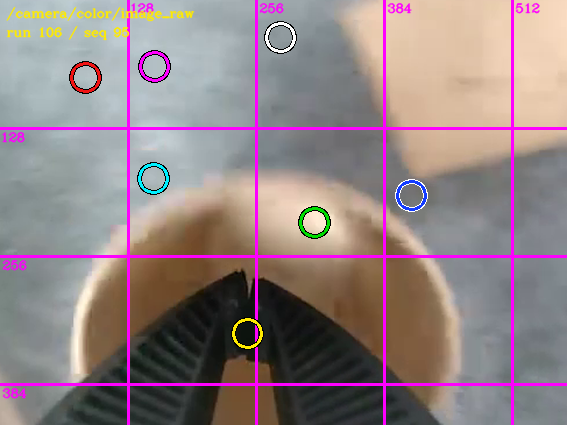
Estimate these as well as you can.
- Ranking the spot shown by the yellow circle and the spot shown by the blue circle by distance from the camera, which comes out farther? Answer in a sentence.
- Of the pair the spot shown by the yellow circle and the spot shown by the blue circle, the one farther out is the spot shown by the blue circle.
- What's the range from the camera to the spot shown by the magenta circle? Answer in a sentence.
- The estimated depth of the spot shown by the magenta circle from the camera is 7.7 inches.
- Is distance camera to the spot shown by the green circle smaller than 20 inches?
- yep
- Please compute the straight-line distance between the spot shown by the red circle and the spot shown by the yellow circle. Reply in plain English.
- Straight-line distance, the spot shown by the red circle to the spot shown by the yellow circle: 5.0 inches.
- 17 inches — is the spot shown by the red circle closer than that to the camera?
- yep
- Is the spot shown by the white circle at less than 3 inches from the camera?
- nope
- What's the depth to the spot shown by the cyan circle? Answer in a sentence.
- The camera is separated from the spot shown by the cyan circle by 7.8 inches.
